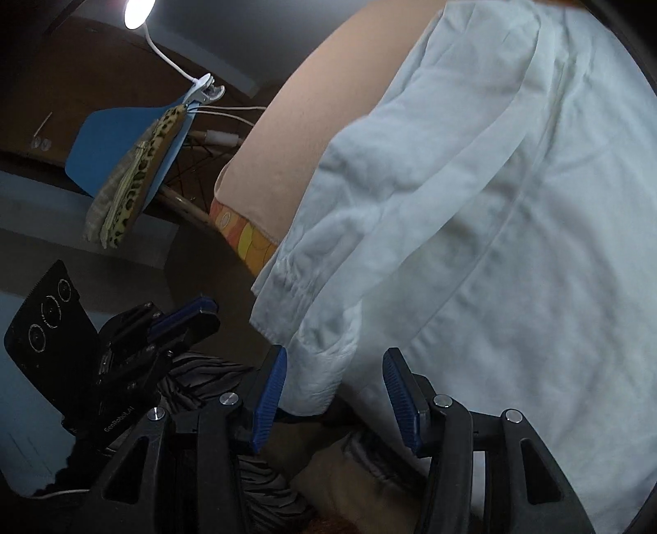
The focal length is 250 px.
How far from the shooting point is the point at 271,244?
0.220 meters

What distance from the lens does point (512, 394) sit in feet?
0.282

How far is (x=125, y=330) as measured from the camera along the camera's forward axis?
0.458 ft

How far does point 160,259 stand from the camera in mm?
1459

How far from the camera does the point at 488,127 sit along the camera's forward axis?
0.361 ft

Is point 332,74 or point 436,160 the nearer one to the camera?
point 436,160

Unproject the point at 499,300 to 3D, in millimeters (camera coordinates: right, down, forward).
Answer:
(79, 7, 99)

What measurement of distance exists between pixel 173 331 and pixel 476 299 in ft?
0.541

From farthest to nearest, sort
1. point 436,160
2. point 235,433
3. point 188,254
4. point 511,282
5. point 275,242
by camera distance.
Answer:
point 188,254 → point 275,242 → point 436,160 → point 511,282 → point 235,433

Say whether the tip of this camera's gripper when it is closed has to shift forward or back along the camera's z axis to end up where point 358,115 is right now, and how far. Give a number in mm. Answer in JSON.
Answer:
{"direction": "forward", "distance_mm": 60}

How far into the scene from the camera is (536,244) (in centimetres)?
9.0

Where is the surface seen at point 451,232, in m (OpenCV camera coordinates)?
(0.062, -0.027, 0.117)

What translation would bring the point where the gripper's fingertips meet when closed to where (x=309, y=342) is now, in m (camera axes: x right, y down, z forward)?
(-0.013, -0.005, 0.005)

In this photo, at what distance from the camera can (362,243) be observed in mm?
125

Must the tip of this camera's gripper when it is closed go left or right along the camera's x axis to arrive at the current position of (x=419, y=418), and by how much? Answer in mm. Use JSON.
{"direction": "right", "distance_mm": 27}

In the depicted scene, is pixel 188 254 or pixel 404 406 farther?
pixel 188 254

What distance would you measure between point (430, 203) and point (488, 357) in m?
0.081

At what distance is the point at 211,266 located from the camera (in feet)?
3.787

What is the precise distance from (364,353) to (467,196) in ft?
0.335

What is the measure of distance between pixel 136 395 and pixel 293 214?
0.589 ft

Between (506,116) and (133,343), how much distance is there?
0.985ft

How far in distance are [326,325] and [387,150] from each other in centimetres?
10.8

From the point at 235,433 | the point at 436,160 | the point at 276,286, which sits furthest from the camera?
the point at 276,286

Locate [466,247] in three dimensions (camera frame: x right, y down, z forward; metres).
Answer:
(0.067, -0.018, 0.112)

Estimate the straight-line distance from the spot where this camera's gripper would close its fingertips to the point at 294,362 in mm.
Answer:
26

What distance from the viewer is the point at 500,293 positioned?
0.325 feet
